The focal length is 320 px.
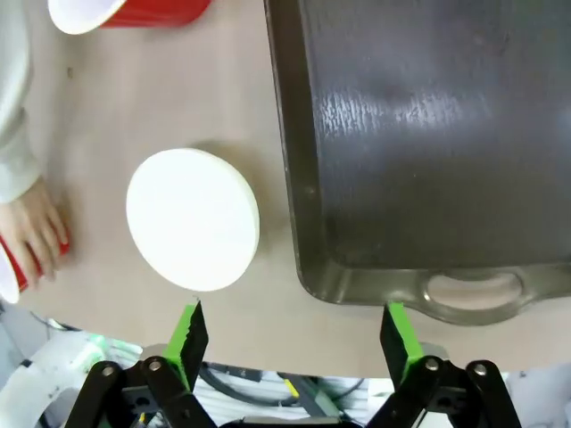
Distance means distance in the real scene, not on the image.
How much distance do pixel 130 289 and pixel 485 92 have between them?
1.305 feet

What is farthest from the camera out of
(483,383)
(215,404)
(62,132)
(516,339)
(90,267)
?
(215,404)

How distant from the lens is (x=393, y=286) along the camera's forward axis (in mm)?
242

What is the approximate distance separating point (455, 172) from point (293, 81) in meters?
0.13

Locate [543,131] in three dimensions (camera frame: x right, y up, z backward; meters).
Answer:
(0.188, 0.065, -0.176)

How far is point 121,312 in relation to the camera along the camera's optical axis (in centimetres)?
36.8

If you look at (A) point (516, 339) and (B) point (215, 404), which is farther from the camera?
(B) point (215, 404)

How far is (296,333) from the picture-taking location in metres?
0.30

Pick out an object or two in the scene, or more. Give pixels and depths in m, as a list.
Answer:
- bowl (192, 219): 0.230 m

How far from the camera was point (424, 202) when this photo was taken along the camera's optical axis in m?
0.22

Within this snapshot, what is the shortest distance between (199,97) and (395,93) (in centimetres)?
15.1

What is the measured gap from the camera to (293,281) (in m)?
0.28

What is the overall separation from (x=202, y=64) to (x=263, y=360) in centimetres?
29.2

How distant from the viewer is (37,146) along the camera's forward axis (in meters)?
0.32

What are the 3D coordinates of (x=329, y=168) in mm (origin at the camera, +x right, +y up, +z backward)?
(32, 39, -234)

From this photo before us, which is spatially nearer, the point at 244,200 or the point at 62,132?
the point at 244,200

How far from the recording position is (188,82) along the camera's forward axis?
0.24 metres

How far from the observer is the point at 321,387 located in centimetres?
49.9
